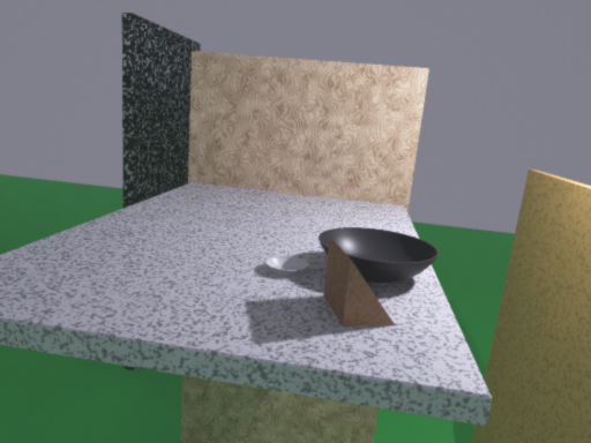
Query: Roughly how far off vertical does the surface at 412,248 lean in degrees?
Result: 35
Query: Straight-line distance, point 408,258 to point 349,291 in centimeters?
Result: 24
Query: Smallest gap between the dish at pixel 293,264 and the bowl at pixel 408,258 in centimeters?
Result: 3
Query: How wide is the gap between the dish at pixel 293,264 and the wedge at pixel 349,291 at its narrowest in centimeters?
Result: 6
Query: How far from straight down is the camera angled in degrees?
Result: 76
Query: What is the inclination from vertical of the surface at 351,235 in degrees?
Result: 32
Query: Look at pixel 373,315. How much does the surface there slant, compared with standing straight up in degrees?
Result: 0
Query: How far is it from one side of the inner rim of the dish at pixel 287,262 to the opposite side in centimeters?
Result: 6
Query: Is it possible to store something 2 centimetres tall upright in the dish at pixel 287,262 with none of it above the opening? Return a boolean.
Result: False
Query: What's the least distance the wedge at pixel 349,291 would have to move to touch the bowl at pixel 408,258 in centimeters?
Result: 2
